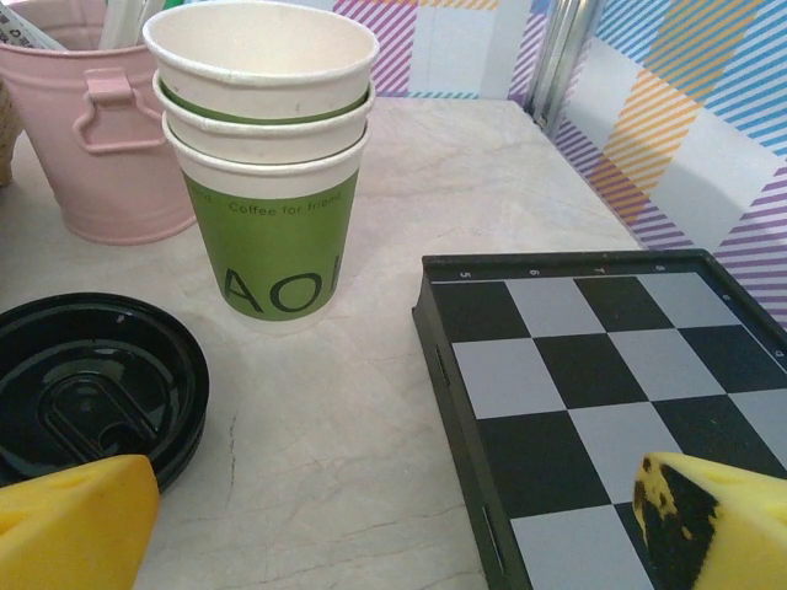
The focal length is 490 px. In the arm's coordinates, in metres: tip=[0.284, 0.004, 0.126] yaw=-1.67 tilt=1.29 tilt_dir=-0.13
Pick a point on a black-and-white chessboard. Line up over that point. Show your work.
Black-and-white chessboard: pixel (615, 393)
Spot straight below the gripper: below the image
Error right in the image ≈ 0.106 m
Error up in the image ≈ 0.081 m
Image right, in the arm's axes = (cos(yaw), sin(yaw)) = (cos(-1.67), sin(-1.67)) = (-0.099, -0.995)
Image up, in the arm's axes = (-sin(yaw), cos(yaw)) = (0.995, -0.099)
Move = error right * image right + error up * image up = 0.106 * (-0.099, -0.995) + 0.081 * (0.995, -0.099) = (0.070, -0.113) m
Goal = tip + move = (0.284, 0.004) + (0.070, -0.113) = (0.354, -0.109) m
Length of the move = sqrt(0.070^2 + (-0.113)^2) = 0.133 m
Lined up before the move (within 0.02 m)? 0.133 >= 0.02, so no
